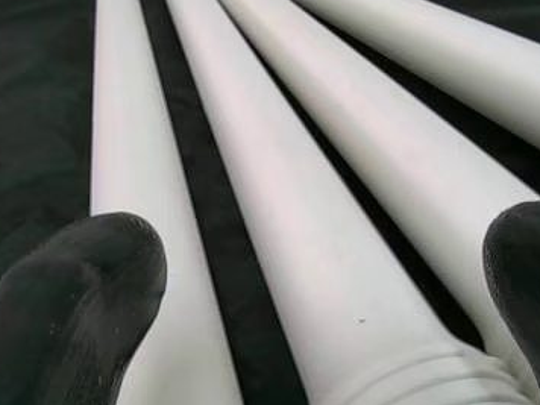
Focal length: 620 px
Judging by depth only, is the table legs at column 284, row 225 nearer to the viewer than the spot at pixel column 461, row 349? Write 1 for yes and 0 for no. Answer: 0
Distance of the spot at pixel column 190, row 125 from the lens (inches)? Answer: Estimated at 10.4 in.
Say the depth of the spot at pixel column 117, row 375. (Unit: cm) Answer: Somewhere near 8.6 cm.
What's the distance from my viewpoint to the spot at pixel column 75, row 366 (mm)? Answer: Depth: 68 mm.
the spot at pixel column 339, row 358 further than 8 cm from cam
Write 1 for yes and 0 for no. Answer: 1
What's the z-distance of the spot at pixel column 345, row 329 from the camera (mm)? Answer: I'd estimate 131 mm.
